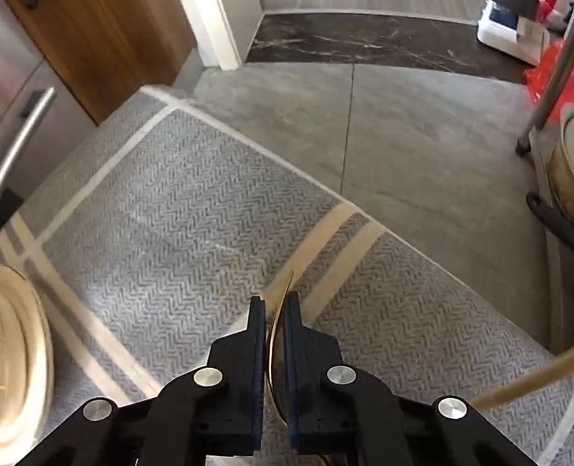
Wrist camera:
The depth of the spot at [284, 200] exceeds that of the spot at [190, 418] by 86 mm.
The depth of the spot at [404, 3] exceeds that of the spot at [376, 362] by 869 mm.
Looking at the spot at [279, 394] and the spot at [352, 14], the one further back is the spot at [352, 14].
The spot at [503, 336] is at a depth of 114 mm.
